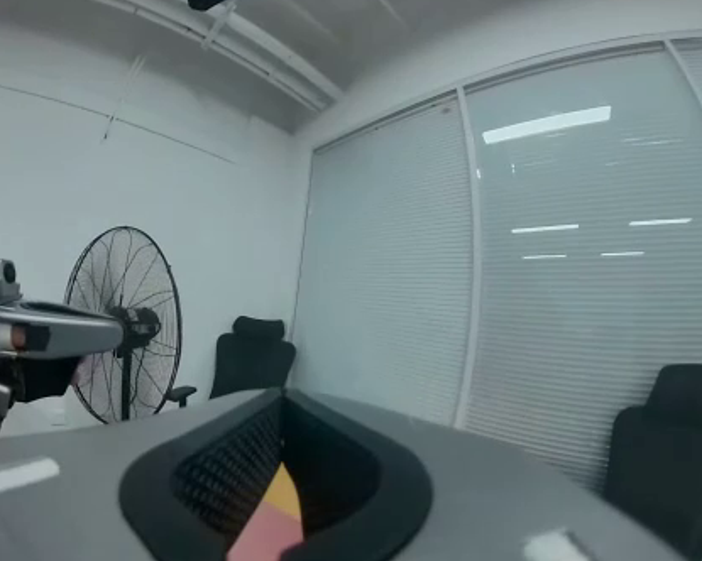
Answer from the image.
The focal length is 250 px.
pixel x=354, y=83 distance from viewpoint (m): 1.6
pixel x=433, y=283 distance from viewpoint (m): 1.2
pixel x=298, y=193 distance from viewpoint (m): 1.8
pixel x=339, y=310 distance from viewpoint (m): 1.5
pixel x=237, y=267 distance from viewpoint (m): 1.6
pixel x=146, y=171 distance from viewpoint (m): 1.1
